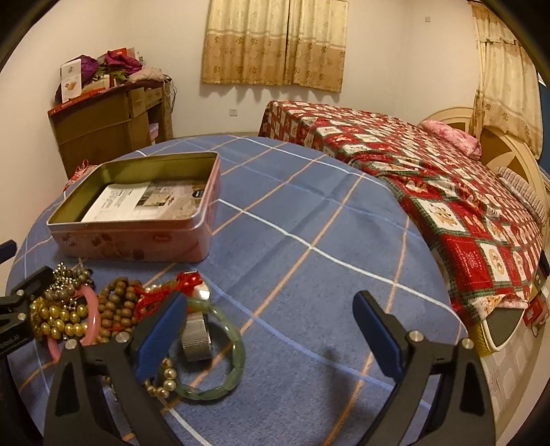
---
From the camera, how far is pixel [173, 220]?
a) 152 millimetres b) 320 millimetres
a
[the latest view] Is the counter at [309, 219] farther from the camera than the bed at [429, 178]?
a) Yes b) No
b
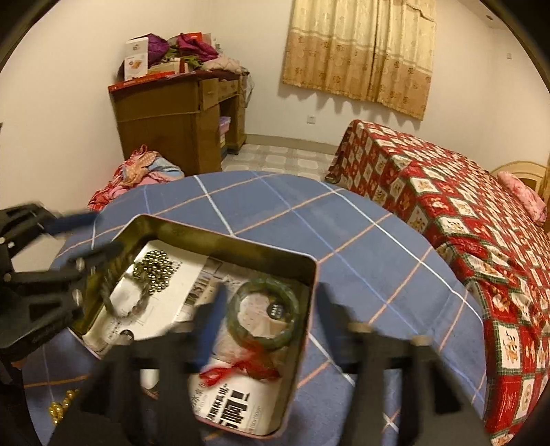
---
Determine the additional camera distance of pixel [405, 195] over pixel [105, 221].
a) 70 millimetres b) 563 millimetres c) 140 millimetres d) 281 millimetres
d
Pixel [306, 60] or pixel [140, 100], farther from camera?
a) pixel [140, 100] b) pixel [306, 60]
b
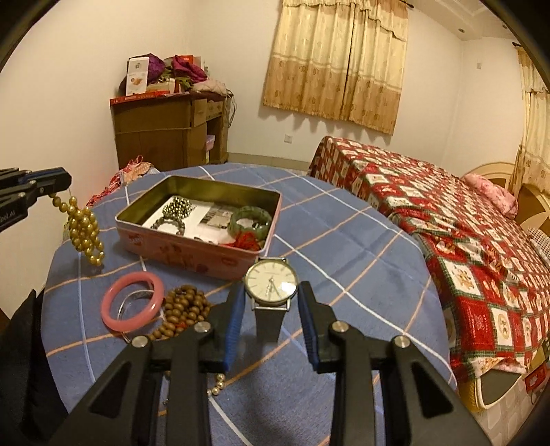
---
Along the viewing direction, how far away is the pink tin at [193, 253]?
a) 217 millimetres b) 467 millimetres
a
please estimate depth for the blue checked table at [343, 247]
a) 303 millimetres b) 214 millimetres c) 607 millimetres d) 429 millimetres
a
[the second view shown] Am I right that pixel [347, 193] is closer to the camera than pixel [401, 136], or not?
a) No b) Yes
b
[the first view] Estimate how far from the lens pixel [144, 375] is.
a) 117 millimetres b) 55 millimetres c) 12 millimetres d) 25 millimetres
b
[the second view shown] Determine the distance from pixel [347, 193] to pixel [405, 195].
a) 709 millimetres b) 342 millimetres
b
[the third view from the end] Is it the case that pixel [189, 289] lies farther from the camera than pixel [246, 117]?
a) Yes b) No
b
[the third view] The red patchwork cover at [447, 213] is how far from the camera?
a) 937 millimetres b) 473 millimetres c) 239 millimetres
b
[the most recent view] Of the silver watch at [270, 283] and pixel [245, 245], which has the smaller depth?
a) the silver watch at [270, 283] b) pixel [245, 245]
a
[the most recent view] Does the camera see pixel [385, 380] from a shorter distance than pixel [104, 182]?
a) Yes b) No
a
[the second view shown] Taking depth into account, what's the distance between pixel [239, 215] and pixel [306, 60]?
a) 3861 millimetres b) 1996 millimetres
b
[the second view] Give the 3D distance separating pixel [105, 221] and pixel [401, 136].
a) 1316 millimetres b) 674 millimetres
a
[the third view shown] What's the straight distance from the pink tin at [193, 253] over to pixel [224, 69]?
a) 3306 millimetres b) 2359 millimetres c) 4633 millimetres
b
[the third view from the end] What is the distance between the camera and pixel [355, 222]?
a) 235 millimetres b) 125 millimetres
a
